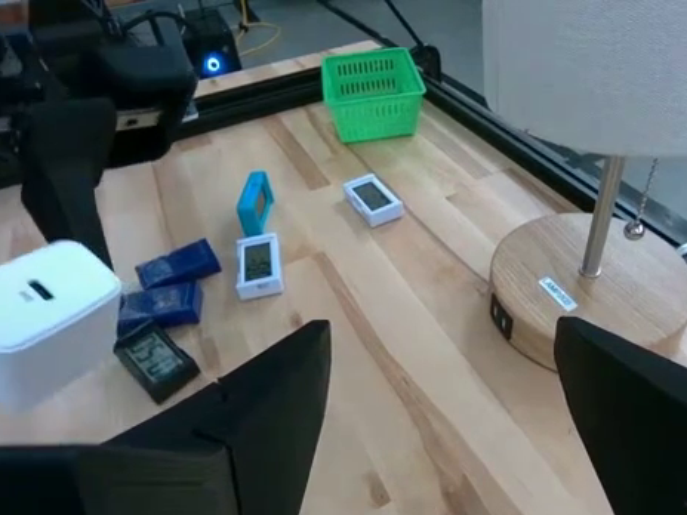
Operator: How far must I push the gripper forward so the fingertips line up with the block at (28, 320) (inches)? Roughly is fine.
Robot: around 1 in
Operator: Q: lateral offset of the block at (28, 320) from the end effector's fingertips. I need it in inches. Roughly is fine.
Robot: 5 in left
